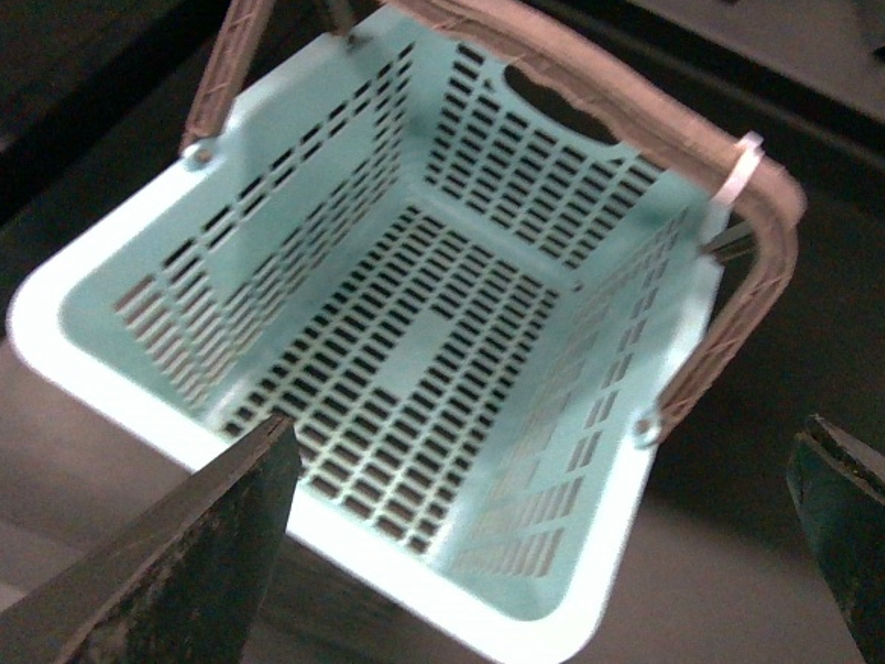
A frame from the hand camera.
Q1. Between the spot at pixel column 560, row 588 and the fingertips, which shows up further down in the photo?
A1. The spot at pixel column 560, row 588.

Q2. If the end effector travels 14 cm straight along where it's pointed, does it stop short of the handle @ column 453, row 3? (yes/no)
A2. Yes.

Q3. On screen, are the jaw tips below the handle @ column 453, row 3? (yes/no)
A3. Yes.

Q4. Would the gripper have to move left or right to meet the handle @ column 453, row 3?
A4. Left.

